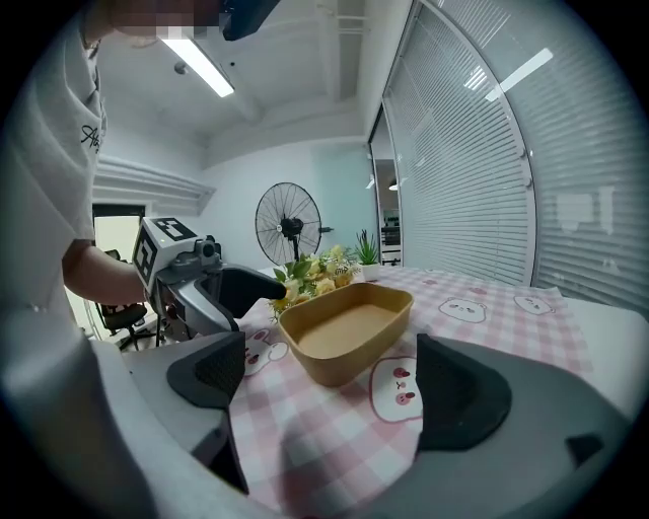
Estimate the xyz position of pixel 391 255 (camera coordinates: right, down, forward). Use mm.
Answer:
(1073, -54, 2374)

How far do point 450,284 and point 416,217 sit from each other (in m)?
0.96

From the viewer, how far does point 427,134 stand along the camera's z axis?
0.71 m

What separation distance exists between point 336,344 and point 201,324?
0.512 feet

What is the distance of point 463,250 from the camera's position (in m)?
0.61

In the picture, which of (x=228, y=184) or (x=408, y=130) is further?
(x=228, y=184)

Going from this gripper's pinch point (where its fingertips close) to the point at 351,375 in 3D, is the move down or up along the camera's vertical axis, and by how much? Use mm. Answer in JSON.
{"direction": "down", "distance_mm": 60}

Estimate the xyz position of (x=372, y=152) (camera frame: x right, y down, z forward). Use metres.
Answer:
(0.726, -1.657, 2.042)

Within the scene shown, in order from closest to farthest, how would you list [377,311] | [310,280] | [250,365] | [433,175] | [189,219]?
1. [250,365]
2. [377,311]
3. [310,280]
4. [433,175]
5. [189,219]

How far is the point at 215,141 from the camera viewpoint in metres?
2.21

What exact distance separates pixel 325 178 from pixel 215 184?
204.2 centimetres

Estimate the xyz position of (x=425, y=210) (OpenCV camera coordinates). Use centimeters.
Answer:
(70.3, -34.6, 94.6)

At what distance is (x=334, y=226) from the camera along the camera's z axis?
90.54 inches

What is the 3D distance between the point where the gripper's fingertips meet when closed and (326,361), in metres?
0.03

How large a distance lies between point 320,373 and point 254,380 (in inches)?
3.15

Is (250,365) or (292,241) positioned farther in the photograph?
(292,241)

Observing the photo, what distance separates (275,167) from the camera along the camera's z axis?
220.1 cm

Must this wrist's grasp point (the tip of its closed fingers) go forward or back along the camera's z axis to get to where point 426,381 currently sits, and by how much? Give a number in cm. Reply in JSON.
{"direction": "back", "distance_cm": 5.1}

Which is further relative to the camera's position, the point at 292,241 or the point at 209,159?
the point at 209,159

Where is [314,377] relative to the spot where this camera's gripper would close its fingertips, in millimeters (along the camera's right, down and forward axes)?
(-4, 63, 22)

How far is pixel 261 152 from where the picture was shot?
2.18 m

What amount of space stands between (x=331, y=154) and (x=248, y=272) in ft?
8.31

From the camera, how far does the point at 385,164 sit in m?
2.02

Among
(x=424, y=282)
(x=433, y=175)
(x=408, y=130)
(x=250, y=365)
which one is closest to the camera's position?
(x=250, y=365)

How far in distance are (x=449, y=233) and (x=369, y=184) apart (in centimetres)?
175.8

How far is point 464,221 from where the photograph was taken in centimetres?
58.5

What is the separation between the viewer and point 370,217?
7.393 feet
